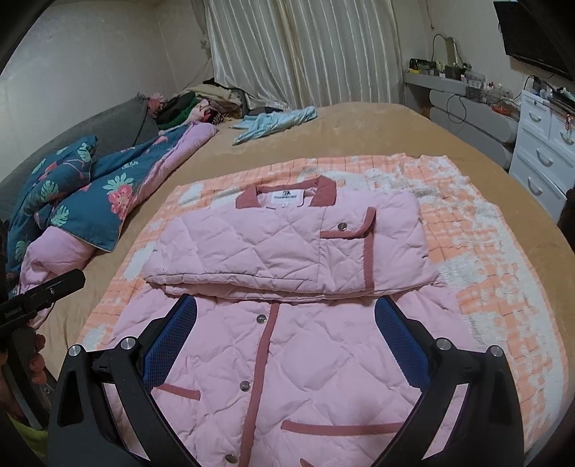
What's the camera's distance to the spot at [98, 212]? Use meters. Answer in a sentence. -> The depth of the spot at [98, 212] is 0.567 meters.
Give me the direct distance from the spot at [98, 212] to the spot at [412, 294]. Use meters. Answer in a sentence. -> The spot at [98, 212] and the spot at [412, 294] sit about 0.908 meters from each other.
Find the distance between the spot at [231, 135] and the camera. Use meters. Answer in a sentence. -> Seen from the camera, the spot at [231, 135] lies at a depth of 1.239 meters.
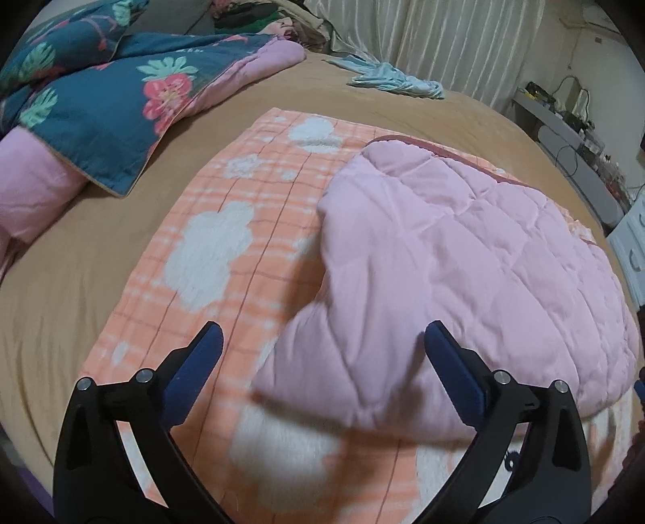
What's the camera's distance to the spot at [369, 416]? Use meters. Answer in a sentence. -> The depth of the spot at [369, 416] is 0.112 meters.
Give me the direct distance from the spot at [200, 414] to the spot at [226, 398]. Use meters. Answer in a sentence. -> The spot at [200, 414] and the spot at [226, 398] sit about 0.026 meters from each other.
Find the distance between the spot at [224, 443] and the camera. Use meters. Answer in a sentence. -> Seen from the camera, the spot at [224, 443] lies at a depth of 0.136 meters.
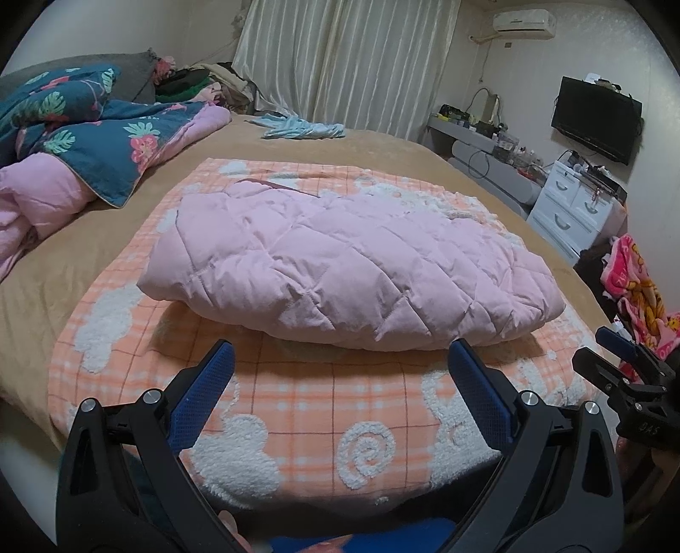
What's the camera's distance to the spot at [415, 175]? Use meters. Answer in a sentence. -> The depth of the spot at [415, 175] is 0.981 meters.
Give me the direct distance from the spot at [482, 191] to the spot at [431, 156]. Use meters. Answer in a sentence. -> The spot at [482, 191] and the spot at [431, 156] sit about 0.494 meters from each other.
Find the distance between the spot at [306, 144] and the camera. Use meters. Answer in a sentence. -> Seen from the camera, the spot at [306, 144] lies at a depth of 1.051 meters.
